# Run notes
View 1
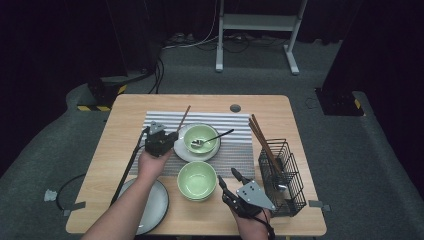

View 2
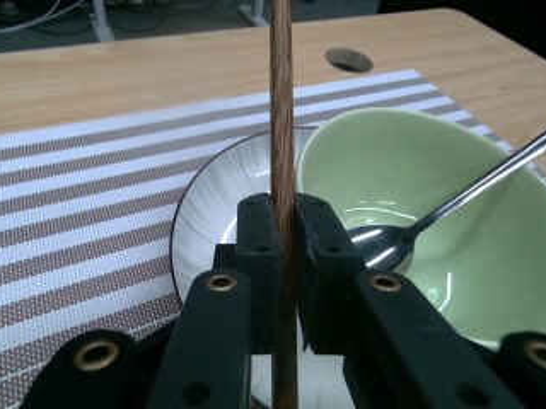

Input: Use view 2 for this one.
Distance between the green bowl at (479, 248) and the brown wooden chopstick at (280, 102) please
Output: 6.2 inches
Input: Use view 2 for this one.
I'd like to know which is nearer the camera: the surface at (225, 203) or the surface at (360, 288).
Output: The surface at (360, 288)
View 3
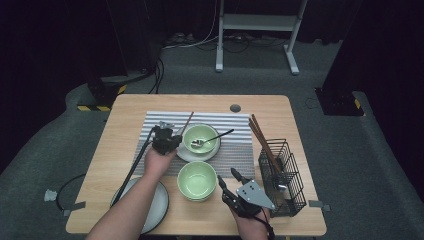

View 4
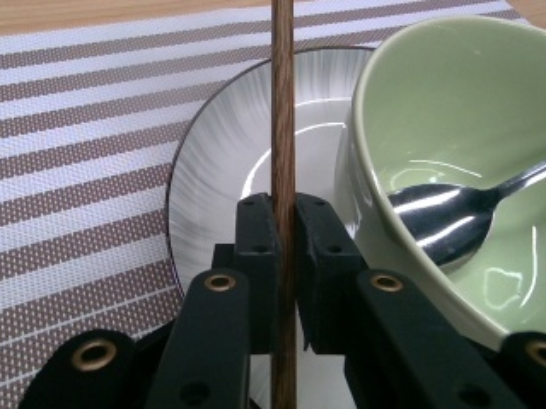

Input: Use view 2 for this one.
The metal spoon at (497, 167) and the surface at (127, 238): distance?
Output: 7.6 inches
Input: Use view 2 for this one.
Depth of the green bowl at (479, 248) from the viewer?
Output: 7.8 inches
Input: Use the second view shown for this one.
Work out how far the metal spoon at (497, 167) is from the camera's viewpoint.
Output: 7.3 inches
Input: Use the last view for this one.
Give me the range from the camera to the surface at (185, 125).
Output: 7.2 inches
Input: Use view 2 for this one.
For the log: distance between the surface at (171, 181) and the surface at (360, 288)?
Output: 7.3 inches
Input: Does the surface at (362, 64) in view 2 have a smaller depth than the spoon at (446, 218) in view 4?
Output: No
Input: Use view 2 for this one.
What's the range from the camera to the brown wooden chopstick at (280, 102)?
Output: 3.7 inches
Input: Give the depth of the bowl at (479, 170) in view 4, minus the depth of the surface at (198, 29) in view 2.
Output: -60.8 inches
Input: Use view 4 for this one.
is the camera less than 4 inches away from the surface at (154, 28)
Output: No
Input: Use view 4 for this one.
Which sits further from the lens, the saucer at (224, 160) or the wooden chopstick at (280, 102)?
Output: The saucer
